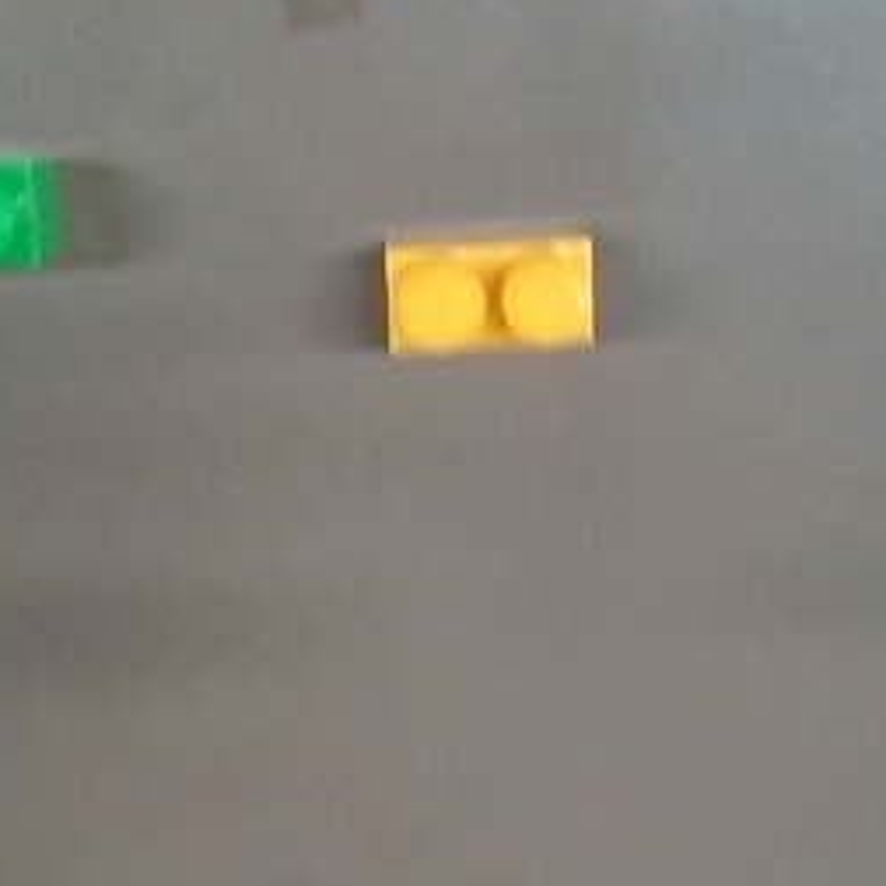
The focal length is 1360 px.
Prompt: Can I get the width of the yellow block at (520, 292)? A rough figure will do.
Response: That'd be about 3 cm.

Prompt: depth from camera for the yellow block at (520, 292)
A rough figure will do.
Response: Its depth is about 40 cm.

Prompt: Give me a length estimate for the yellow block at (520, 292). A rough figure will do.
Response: About 6 cm, I think.

